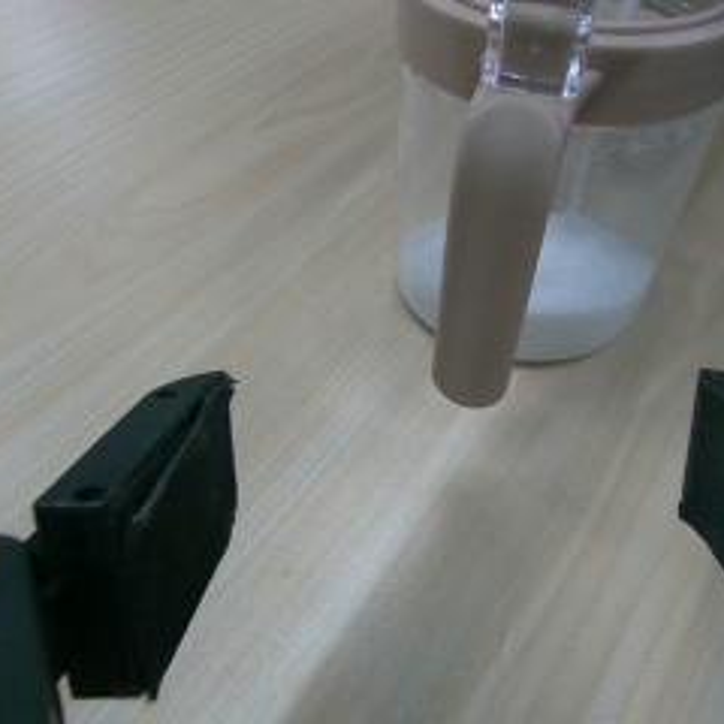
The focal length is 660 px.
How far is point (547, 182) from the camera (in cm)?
11.5
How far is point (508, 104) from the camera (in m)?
0.111
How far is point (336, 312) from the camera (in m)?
0.205
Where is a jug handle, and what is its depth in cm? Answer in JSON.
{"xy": [520, 122], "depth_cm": 11.0}
